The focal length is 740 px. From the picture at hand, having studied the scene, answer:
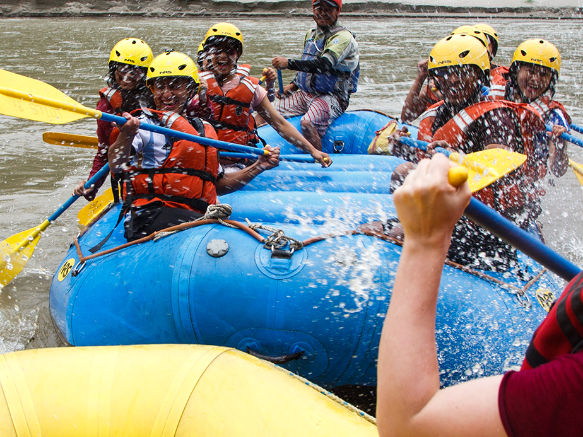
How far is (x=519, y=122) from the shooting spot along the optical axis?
407cm

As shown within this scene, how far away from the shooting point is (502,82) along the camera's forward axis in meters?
5.89

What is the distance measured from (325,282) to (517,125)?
4.76ft

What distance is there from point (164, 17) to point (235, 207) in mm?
21262

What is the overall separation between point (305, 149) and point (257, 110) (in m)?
0.53

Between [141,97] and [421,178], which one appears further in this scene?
[141,97]

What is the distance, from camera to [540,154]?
4651mm

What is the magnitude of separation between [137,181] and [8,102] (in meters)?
0.92

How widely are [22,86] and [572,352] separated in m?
3.97

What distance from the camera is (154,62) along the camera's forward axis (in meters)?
4.57

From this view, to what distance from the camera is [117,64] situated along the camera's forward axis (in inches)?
202

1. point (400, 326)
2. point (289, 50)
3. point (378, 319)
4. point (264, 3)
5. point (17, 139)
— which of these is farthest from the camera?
point (264, 3)

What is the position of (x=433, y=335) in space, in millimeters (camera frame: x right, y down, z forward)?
(217, 183, 1200)

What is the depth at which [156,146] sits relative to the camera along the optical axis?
4314 mm

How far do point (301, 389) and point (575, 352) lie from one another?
56.0 inches

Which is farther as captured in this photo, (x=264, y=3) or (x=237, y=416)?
(x=264, y=3)

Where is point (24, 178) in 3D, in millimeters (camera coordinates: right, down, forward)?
(-3013, -457, 8011)

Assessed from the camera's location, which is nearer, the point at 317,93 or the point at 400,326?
the point at 400,326

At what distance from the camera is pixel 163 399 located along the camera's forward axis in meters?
2.37

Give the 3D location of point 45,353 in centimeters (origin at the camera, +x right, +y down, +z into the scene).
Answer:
(-87, 48, 251)

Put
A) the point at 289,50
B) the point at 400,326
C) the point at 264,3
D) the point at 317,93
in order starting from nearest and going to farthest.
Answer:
1. the point at 400,326
2. the point at 317,93
3. the point at 289,50
4. the point at 264,3

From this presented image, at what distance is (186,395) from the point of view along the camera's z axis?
2382 mm

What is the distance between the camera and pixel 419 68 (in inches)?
244
